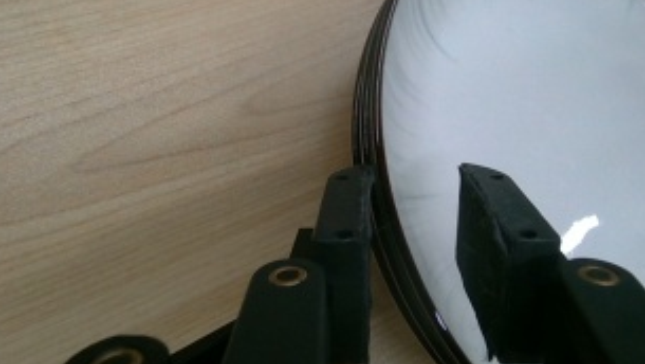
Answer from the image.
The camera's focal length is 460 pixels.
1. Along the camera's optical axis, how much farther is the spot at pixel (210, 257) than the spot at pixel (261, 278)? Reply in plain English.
The depth of the spot at pixel (210, 257) exceeds that of the spot at pixel (261, 278) by 6.6 cm.
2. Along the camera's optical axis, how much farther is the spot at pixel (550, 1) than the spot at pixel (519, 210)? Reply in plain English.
The depth of the spot at pixel (550, 1) exceeds that of the spot at pixel (519, 210) by 7.9 cm.
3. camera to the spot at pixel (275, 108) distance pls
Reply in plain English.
From the lens, the spot at pixel (275, 108) is about 15.1 cm away.
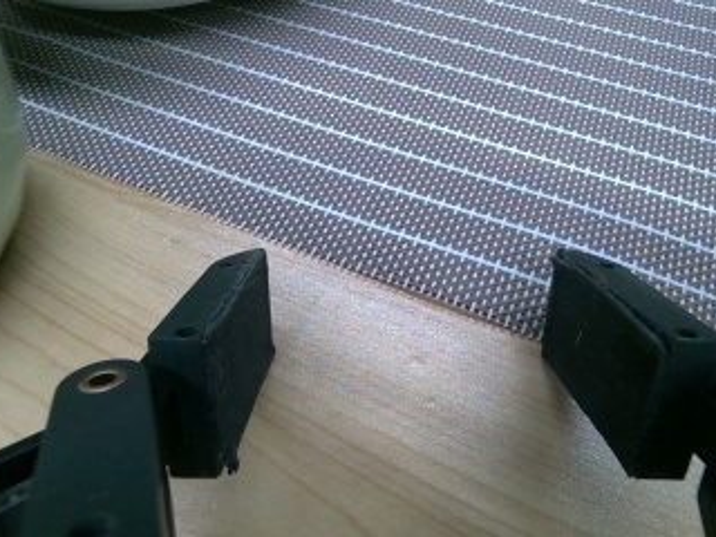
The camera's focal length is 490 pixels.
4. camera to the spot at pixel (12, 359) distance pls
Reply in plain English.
From the lens, the spot at pixel (12, 359) is about 10.8 cm away.
